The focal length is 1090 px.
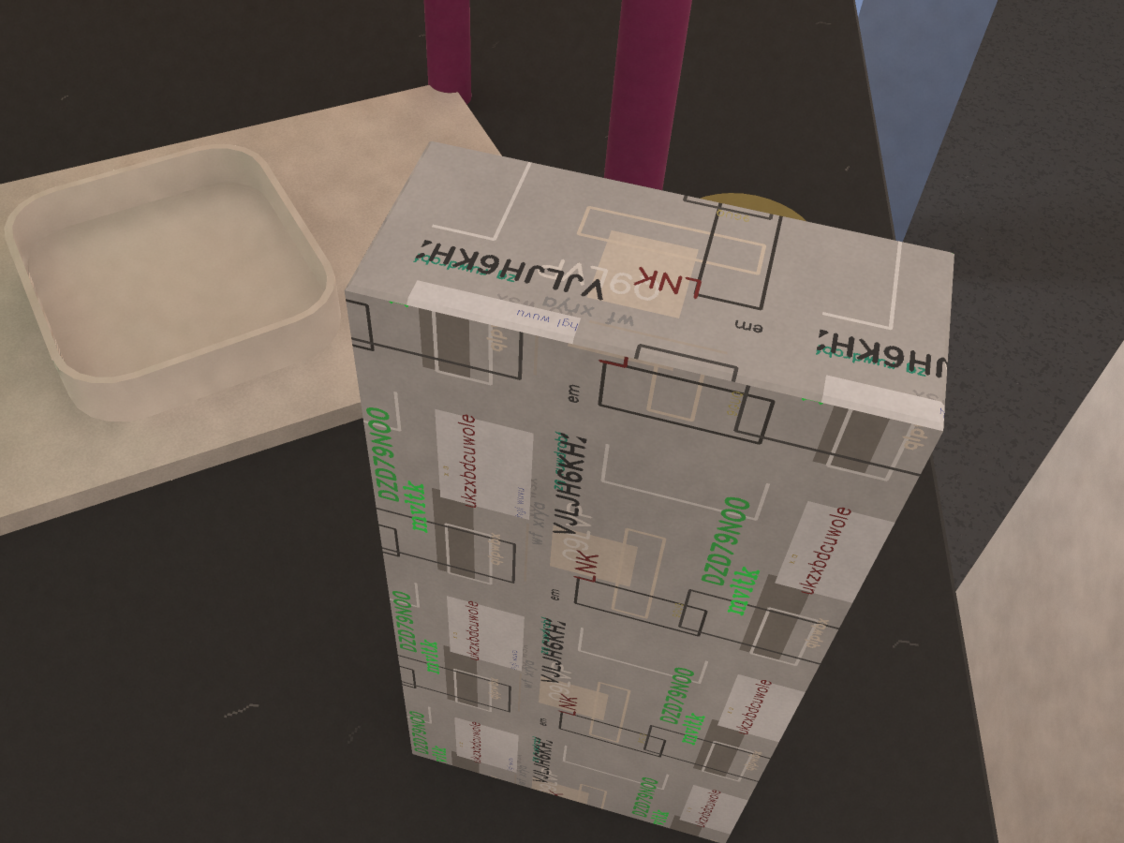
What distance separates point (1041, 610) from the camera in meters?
0.96

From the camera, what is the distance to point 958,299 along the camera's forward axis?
173.5 cm

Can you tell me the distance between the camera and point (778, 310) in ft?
0.56

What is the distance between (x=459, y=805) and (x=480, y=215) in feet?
0.63

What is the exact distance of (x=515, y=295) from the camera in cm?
16.9

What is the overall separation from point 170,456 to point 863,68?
0.39 m

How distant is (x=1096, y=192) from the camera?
1.92 m

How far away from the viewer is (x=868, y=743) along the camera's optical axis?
32.6cm

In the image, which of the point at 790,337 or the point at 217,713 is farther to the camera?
the point at 217,713

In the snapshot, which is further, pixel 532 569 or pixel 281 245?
pixel 281 245

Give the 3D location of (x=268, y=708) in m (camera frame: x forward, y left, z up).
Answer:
(0.324, 0.087, -0.085)

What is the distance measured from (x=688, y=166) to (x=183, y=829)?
340 millimetres

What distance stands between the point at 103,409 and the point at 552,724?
0.20m

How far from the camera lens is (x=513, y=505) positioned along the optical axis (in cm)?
20.3

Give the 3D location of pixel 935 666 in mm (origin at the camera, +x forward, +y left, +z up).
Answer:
(343, -118, -77)

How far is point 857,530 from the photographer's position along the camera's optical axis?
181 mm

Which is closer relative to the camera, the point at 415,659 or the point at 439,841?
the point at 415,659
